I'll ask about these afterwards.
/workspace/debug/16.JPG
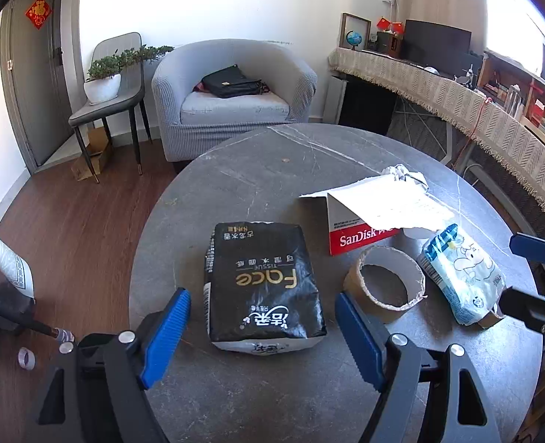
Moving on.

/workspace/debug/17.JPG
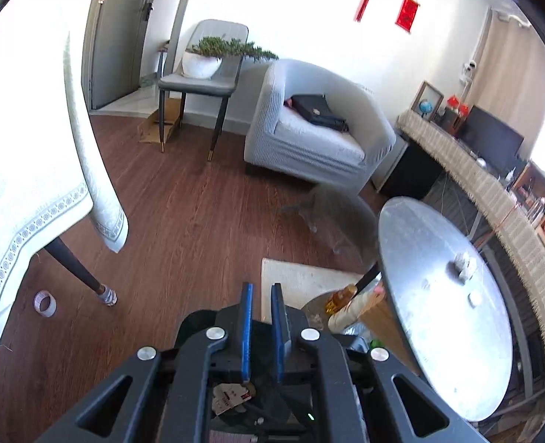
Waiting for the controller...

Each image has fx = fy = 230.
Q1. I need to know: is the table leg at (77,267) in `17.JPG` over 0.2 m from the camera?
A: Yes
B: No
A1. A

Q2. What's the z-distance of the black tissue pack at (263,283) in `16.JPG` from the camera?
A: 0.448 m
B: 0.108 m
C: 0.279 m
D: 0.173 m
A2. B

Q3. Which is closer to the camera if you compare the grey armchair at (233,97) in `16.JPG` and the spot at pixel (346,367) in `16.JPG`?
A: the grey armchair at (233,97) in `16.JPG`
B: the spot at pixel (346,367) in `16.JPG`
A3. B

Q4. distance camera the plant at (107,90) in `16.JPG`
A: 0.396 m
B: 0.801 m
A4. B

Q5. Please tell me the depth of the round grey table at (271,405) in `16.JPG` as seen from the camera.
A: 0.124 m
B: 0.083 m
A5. B

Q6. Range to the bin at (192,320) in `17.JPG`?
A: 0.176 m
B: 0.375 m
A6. B

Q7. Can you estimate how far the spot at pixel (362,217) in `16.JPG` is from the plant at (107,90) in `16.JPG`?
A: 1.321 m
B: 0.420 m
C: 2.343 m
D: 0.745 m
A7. A

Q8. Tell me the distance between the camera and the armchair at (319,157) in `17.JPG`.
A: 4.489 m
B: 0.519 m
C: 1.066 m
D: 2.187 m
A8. C

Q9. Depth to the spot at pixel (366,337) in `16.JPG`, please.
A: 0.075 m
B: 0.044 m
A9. A

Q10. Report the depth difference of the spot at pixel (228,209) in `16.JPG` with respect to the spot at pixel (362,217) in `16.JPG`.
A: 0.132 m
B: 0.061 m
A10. B

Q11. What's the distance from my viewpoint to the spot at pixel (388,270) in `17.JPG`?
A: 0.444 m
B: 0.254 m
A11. B

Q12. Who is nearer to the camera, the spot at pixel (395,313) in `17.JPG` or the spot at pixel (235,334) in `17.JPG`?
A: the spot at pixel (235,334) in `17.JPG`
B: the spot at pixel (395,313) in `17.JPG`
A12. A

